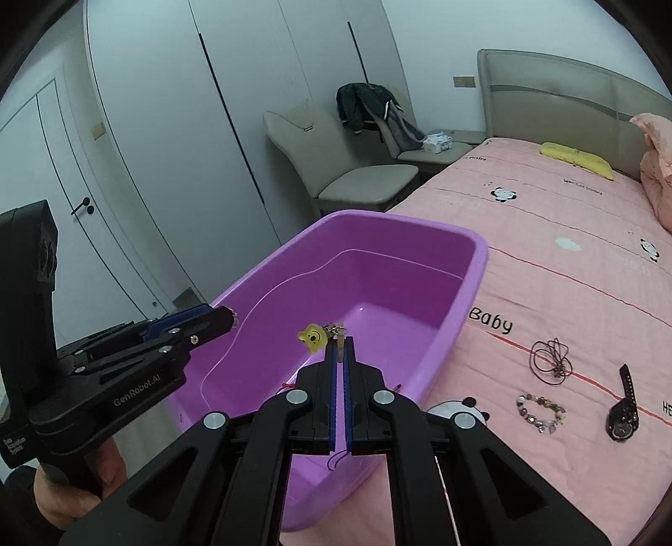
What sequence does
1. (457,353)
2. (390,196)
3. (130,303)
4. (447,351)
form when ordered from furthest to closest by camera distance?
(130,303) → (390,196) → (457,353) → (447,351)

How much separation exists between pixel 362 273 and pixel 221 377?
0.913ft

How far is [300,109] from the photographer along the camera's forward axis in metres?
1.046

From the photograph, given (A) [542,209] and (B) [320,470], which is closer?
(B) [320,470]

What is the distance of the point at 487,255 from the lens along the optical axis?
0.797ft

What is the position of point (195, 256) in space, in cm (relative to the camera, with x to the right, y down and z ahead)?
(-66.3, -14.1, 107.2)

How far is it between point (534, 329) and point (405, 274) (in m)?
0.248

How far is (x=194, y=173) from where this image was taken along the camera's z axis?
3.028 ft

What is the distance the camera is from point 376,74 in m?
1.336

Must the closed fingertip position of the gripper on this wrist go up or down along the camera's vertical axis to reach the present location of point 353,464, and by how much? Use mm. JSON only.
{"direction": "down", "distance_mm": 70}

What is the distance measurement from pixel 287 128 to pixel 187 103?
485 millimetres

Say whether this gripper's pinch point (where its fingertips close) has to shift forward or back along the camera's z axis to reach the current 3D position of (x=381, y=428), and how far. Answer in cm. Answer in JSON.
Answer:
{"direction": "back", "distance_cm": 6.1}

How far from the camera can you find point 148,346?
10.2 centimetres

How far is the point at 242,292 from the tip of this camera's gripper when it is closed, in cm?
22.2

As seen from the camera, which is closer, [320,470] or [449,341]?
[449,341]

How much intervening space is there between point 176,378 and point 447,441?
10.8 centimetres

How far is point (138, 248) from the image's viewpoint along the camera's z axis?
1.264 m

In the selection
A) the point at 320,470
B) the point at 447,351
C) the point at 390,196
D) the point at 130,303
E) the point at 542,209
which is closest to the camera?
the point at 447,351

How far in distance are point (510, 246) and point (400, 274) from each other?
33.7cm

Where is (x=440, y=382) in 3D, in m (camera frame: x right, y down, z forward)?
(0.147, 0.137, 0.331)

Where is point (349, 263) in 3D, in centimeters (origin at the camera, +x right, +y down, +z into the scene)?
(1.9, -3.9, 43.3)

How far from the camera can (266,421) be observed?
0.066 meters

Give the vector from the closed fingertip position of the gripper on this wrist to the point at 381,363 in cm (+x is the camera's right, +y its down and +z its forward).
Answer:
(6.7, 8.2, 25.2)

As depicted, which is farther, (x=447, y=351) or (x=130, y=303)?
(x=130, y=303)

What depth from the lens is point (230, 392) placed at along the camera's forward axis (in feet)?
1.047

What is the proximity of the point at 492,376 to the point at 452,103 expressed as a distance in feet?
6.513

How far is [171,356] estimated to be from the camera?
0.095 metres
